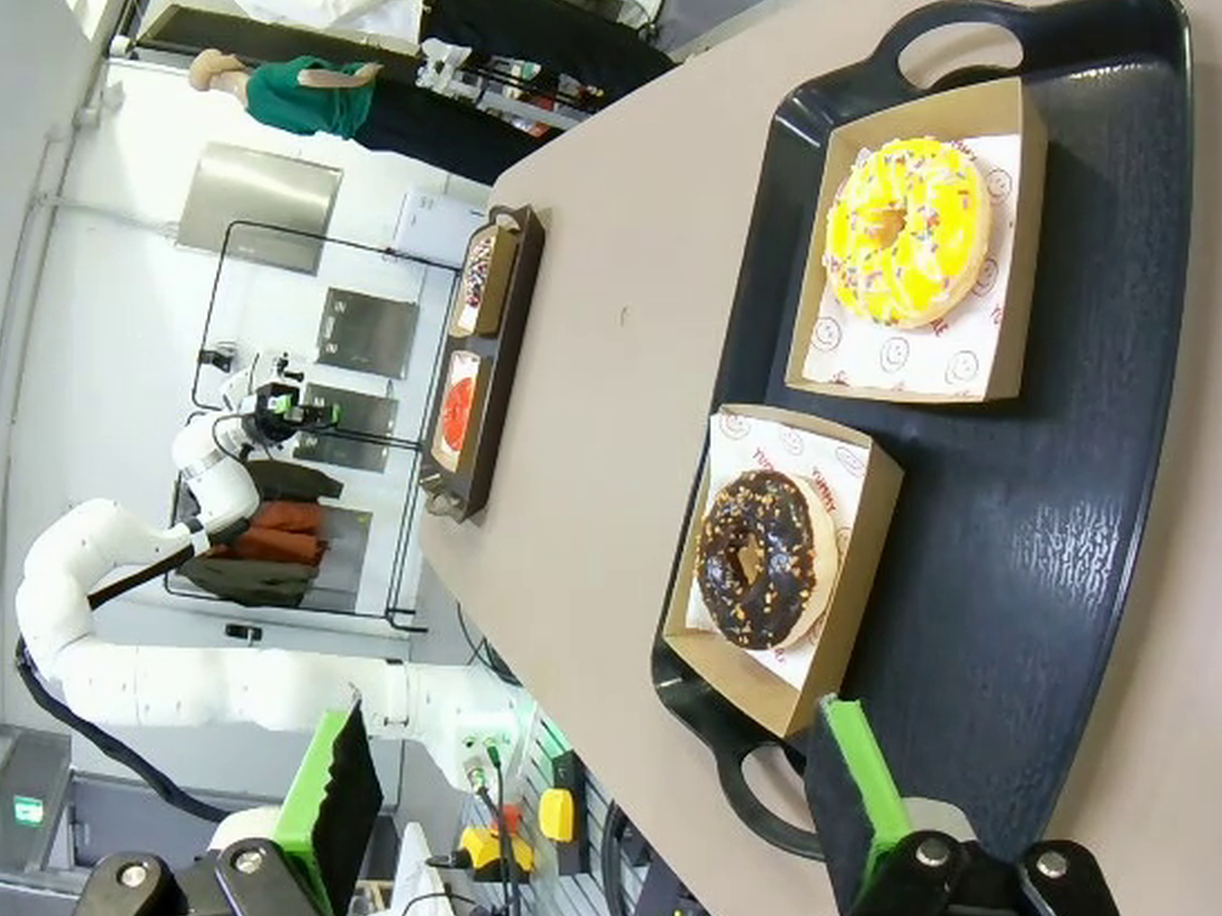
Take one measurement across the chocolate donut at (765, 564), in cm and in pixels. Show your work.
Real size ~ 8.9 cm
Edge pixels: (766, 472), (766, 649)
Size in pixels = 649 - 472 = 177 px
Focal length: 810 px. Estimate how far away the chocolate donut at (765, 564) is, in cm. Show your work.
Distance from the camera = focal length * real size / size in pixels = 810 * 8.9 / 177 = 40.7 cm
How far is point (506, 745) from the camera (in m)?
1.094
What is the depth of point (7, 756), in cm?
344.1
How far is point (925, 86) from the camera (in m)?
0.363
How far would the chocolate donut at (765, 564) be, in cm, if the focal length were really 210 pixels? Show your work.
Distance from the camera = focal length * real size / size in pixels = 210 * 8.9 / 177 = 10.6 cm
